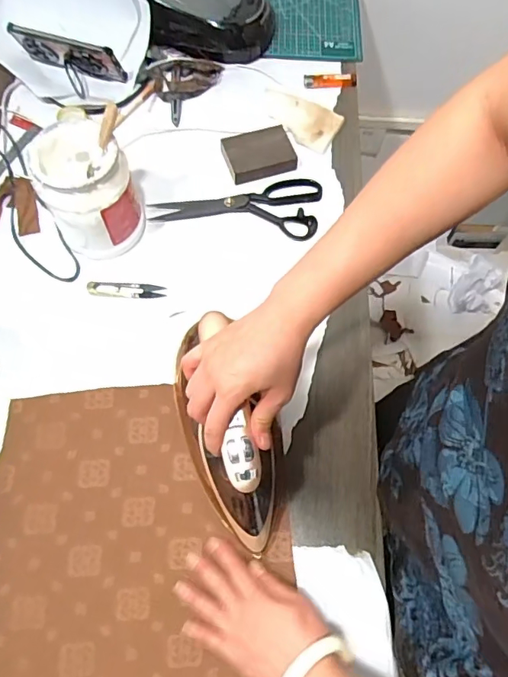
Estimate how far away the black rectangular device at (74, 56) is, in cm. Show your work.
Opposite edges: (7, 25), (127, 80)
True span ≈ 21.3 cm
Span in pixels = √((127 − 7)² + (80 − 25)²) = 132 px
Focal length ≈ 490 px
Distance from the camera = focal length × true span ÷ span in pixels = 490 × 21.3 ÷ 132 = 79.1 cm
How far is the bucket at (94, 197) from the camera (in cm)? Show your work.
Opposite edges: (48, 127), (127, 252)
True span ≈ 19.7 cm
Span in pixels = √((127 − 48)² + (252 − 127)²) = 148 px
Distance from the camera = focal length × true span ÷ span in pixels = 490 × 19.7 ÷ 148 = 65.2 cm
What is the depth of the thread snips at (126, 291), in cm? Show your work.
Opposite edges: (87, 288), (166, 292)
True span ≈ 11.0 cm
Span in pixels = √((166 − 87)² + (292 − 288)²) = 79 px
Distance from the camera = focal length × true span ÷ span in pixels = 490 × 11.0 ÷ 79 = 68.2 cm
